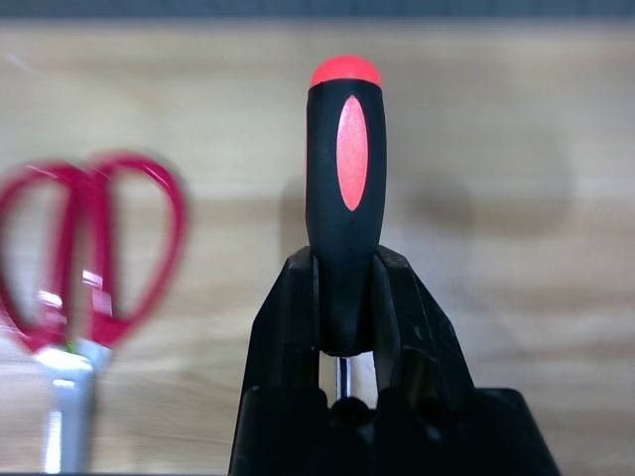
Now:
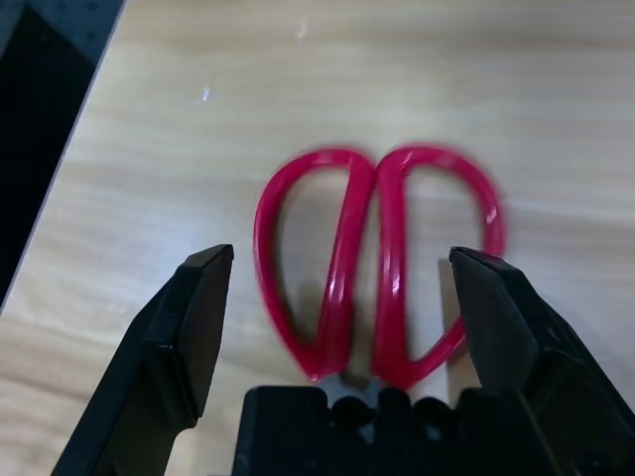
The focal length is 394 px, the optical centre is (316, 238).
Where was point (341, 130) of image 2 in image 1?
[57, 145]
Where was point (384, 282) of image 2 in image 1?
[93, 264]
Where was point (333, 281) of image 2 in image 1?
[50, 270]
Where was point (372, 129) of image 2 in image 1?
[84, 143]
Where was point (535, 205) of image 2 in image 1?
[207, 190]
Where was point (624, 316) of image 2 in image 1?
[264, 260]
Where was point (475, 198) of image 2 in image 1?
[165, 190]
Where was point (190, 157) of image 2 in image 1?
out of view
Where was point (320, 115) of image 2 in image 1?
[38, 134]
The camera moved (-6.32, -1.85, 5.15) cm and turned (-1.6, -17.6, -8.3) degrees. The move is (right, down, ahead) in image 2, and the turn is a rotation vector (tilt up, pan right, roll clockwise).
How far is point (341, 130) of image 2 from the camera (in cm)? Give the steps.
Match in image 1: (57, 145)
Lens distortion: small
Without the rotation = (57, 145) rotated by (1.6, 17.6, 8.3) degrees = (218, 122)
Shift in x = 218 - 341 = -123 px
Pixels from centre = 218 - 316 = -98 px
Depth = (focal length · move right - pixels from centre · move ahead) / shift = (394 · (-6.32) - (-98) · 5.15) / (-123) = (-2490.08 - (-504.7)) / (-123) = -1985.38 / (-123) = 16.1 cm
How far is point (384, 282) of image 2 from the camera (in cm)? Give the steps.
Match in image 1: (93, 264)
Lens distortion: small
Without the rotation = (93, 264) rotated by (1.6, 17.6, 8.3) degrees = (232, 230)
Shift in x = 232 - 384 = -152 px
Pixels from centre = 232 - 316 = -84 px
Depth = (focal length · move right - pixels from centre · move ahead) / shift = (394 · (-6.32) - (-84) · 5.15) / (-152) = (-2490.08 - (-432.6)) / (-152) = -2057.48 / (-152) = 13.5 cm
